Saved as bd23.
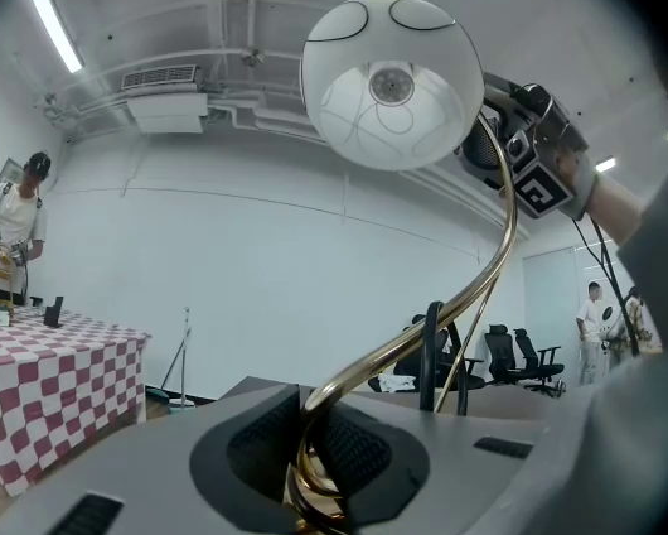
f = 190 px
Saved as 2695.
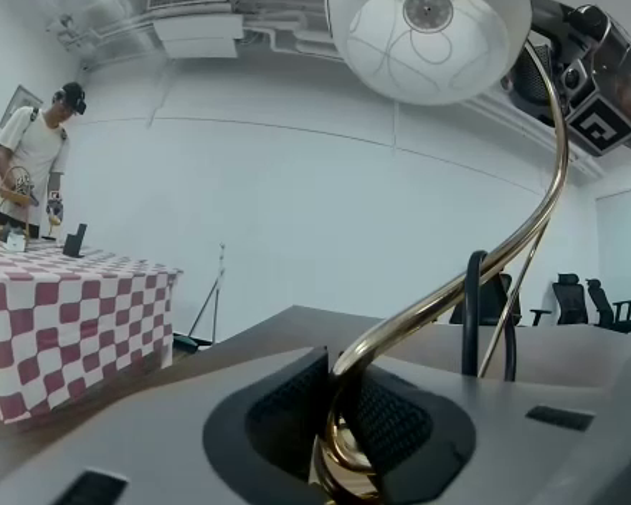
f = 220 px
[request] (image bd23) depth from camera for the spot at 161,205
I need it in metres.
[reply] about 1.43 metres
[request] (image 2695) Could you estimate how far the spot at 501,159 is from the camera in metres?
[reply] about 1.88 metres
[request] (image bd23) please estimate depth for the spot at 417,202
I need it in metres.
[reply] about 2.47 metres
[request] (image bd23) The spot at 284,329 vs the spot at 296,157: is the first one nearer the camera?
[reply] yes
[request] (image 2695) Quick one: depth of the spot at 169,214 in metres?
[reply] about 1.74 metres
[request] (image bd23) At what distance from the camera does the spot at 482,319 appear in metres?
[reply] about 2.49 metres
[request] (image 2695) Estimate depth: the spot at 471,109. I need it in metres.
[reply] about 1.87 metres
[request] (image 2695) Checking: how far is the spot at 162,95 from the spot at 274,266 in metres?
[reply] about 2.21 metres
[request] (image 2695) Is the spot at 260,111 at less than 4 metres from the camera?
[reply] yes
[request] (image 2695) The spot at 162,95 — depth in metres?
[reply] about 1.74 metres
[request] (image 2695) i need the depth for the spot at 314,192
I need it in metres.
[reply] about 1.80 metres
